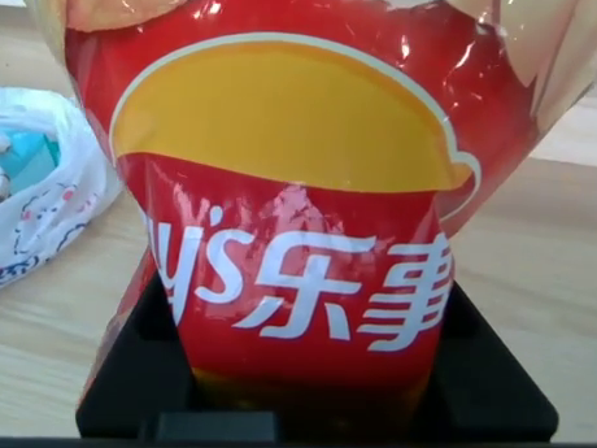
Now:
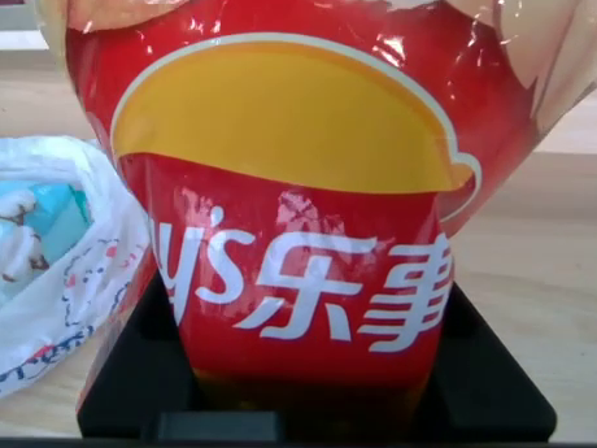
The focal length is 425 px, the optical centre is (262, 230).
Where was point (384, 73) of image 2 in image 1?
moved
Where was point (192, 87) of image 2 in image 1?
moved
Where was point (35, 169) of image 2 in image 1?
[18, 118]
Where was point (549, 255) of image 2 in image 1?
[480, 246]
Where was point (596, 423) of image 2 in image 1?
hidden
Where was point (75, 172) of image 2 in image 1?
[54, 124]
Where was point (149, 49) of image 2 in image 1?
moved
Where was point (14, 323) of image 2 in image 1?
out of view
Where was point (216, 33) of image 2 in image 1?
moved
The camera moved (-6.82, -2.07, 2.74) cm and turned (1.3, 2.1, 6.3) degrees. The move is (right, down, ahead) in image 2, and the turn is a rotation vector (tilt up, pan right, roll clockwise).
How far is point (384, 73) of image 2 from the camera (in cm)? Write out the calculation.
In image 1: it moved, so can't triangulate
Depth by eye ≈ 5.7 cm
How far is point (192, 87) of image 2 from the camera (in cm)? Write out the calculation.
In image 1: it moved, so can't triangulate
Depth by eye ≈ 6.1 cm
